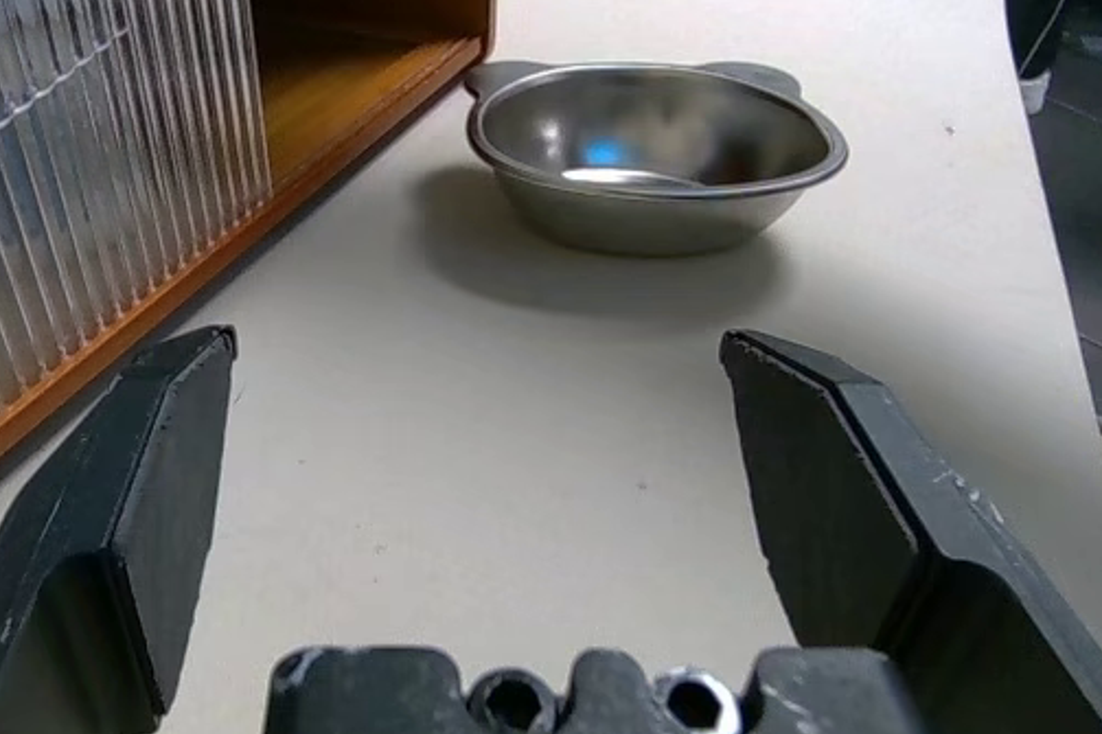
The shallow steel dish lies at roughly 0.384 meters from the camera.
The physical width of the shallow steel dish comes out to 0.135 meters.
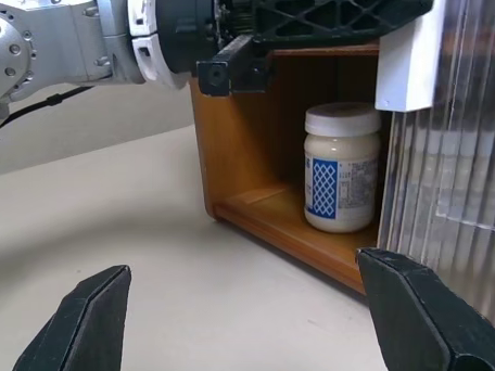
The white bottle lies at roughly 0.284 meters from the camera.
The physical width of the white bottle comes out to 0.048 meters.
